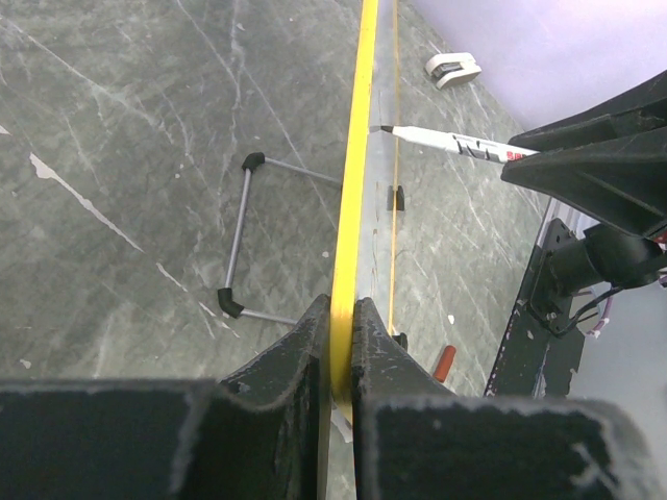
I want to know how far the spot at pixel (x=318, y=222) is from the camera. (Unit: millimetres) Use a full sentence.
The distance between the lens and the spot at pixel (x=318, y=222) is 436 millimetres.

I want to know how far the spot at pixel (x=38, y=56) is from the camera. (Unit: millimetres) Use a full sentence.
The distance between the lens and the spot at pixel (x=38, y=56) is 358 millimetres.

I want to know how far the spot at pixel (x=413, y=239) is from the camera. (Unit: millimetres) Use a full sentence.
The distance between the lens and the spot at pixel (x=413, y=239) is 496 millimetres.

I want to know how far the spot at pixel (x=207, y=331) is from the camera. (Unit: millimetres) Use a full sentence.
The distance between the lens and the spot at pixel (x=207, y=331) is 342 millimetres.

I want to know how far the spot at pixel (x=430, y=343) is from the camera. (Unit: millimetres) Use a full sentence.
The distance between the lens and the spot at pixel (x=430, y=343) is 451 millimetres.

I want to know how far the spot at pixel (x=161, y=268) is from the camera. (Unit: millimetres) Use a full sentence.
The distance between the lens and the spot at pixel (x=161, y=268) is 343 millimetres.

